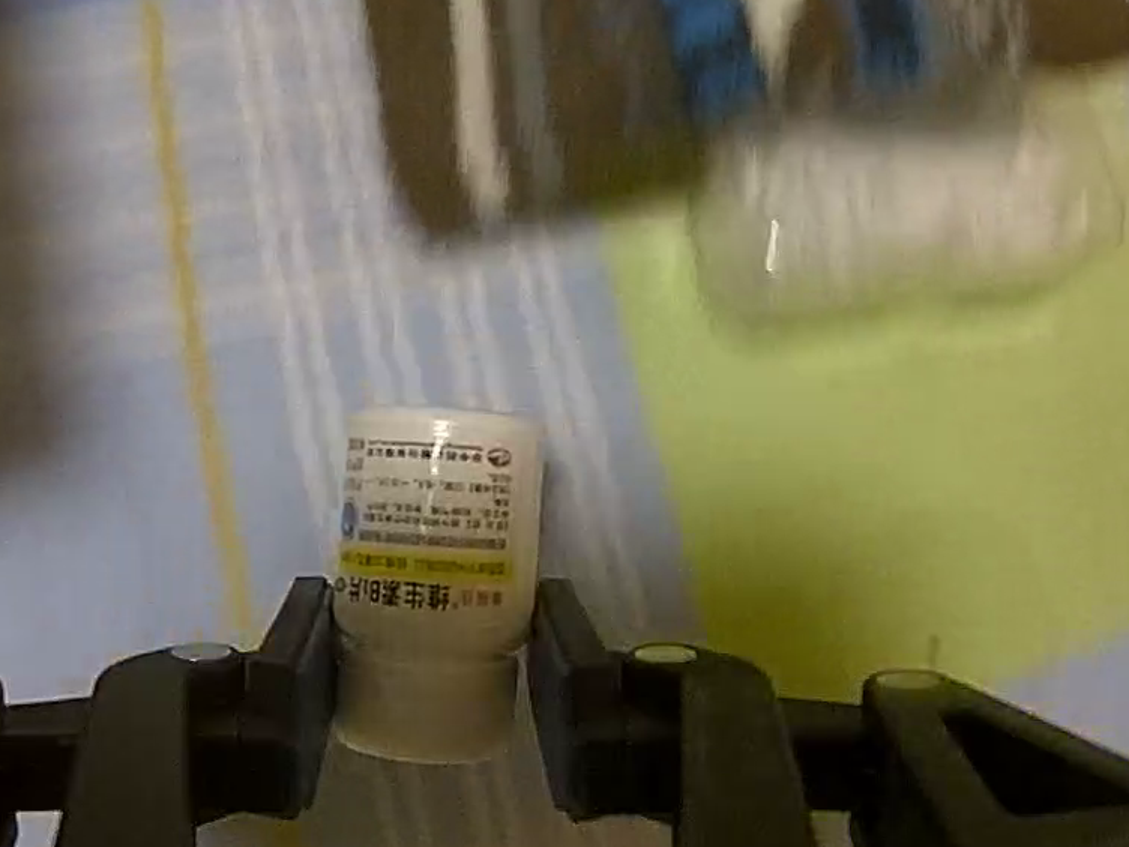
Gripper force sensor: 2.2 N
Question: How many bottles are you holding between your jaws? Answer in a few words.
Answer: Just one

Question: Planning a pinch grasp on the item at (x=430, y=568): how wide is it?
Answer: 26mm

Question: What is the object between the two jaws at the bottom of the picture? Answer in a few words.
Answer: A white pill bottle

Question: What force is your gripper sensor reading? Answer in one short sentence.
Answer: The gripper force sensor reads 2.2 N.

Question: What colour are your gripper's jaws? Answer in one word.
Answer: Black

